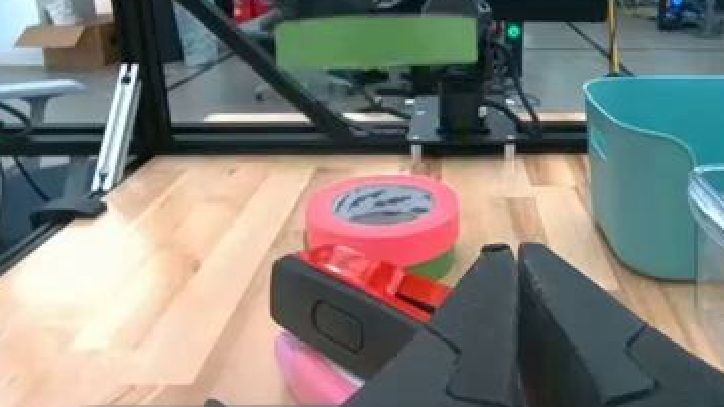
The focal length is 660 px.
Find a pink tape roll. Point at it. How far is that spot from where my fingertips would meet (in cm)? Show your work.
Where the fingertips would meet: pixel (521, 271), depth ~ 10.9 cm
Pink tape roll: pixel (384, 214), depth ~ 49.3 cm
Forward = object depth - fingertip depth = 49.3 - 10.9 = 38.4 cm
Right of the fingertips ~ -6.6 cm
Down from the fingertips ~ 2.2 cm
Straight-line distance = sqrt(forward**2 + right**2 + down**2) = sqrt(38.4**2 + (-6.6)**2 + 2.2**2) = 39.0 cm
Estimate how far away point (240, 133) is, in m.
0.81
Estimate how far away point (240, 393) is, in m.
0.38
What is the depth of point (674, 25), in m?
5.00
